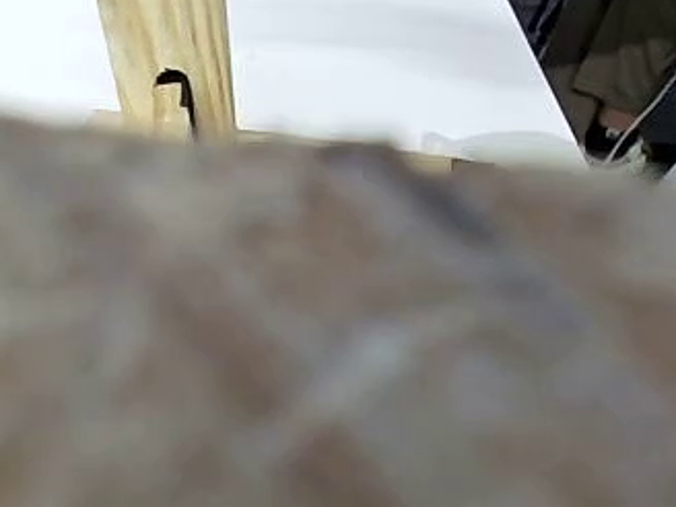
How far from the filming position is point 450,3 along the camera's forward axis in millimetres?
539

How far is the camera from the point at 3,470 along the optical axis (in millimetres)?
100

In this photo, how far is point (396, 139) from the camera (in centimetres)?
41.1

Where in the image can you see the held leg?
(188,429)

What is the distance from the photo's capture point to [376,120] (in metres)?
0.419

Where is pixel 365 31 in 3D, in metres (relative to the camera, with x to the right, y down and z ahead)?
(0.018, -0.163, 0.482)

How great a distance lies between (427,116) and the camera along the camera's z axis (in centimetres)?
43.4

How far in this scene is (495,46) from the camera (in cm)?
51.0

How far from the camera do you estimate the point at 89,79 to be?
1.233 feet

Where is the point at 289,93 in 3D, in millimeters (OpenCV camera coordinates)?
(-33, -104, 415)

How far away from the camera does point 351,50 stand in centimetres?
46.4
